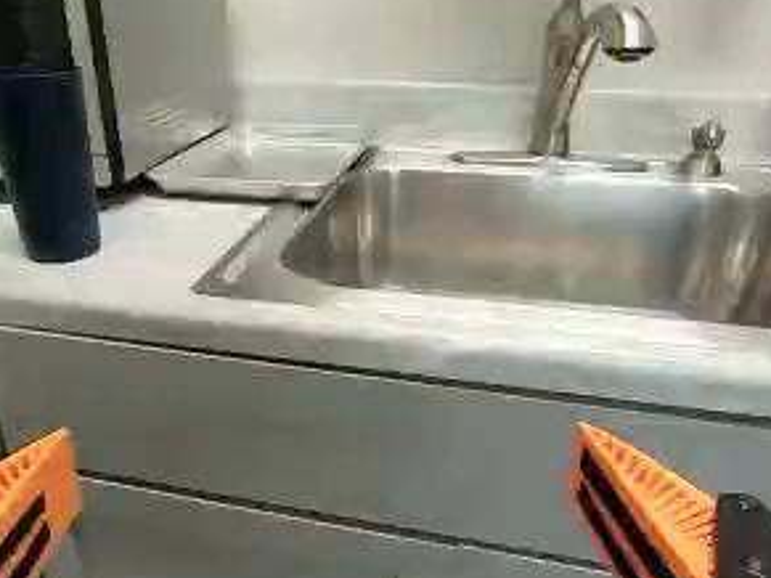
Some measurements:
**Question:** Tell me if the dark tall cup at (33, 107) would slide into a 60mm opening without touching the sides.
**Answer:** No.

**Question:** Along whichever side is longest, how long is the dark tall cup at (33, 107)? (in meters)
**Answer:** 0.166

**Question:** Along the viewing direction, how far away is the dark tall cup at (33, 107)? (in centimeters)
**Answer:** 52.0

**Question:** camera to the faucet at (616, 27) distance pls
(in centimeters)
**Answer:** 63.4

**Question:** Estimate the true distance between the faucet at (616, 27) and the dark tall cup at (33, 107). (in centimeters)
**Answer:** 55.9

